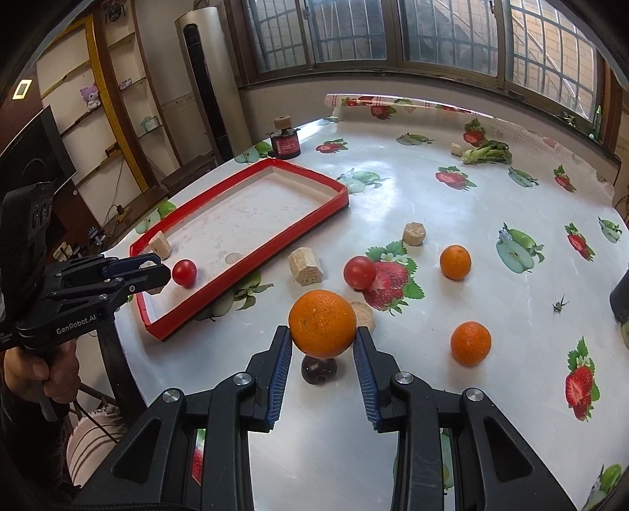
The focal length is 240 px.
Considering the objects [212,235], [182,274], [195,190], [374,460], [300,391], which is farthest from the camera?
[195,190]

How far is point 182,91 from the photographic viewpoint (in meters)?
1.430

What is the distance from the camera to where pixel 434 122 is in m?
0.492

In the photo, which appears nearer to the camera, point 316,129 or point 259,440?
point 259,440

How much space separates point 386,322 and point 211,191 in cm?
34.8

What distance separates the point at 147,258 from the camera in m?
0.186

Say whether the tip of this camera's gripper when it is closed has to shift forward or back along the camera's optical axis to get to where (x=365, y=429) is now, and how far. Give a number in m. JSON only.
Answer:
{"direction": "forward", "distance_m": 0.023}

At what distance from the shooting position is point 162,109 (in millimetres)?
1294

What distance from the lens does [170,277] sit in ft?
0.603

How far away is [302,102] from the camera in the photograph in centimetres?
146.7

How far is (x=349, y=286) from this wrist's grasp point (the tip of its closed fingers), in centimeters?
11.6

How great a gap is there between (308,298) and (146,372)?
0.731ft

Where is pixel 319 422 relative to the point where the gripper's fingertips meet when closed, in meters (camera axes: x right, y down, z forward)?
(-0.002, 0.080, 0.031)

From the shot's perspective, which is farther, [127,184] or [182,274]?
[127,184]

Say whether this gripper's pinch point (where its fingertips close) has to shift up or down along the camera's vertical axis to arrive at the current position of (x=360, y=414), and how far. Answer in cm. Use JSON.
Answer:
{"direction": "down", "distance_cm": 7.4}

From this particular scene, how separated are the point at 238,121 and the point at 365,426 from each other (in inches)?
86.62

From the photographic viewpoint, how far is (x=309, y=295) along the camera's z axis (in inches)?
4.66

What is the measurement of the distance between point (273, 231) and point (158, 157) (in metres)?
2.078

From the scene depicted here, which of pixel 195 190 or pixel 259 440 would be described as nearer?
pixel 259 440

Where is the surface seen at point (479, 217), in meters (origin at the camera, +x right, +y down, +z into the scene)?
(0.222, -0.075, 0.281)

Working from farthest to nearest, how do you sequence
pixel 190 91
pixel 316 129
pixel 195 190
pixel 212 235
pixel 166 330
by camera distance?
pixel 190 91, pixel 316 129, pixel 195 190, pixel 212 235, pixel 166 330

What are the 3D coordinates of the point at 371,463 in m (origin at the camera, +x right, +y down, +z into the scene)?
(0.037, 0.141, 0.133)

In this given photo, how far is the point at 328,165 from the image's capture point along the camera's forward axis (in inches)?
16.58

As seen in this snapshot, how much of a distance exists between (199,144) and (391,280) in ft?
7.545

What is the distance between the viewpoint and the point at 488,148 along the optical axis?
1.236 ft

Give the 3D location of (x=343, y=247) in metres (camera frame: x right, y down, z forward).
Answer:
(0.025, -0.026, 0.276)

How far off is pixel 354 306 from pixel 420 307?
0.069 m
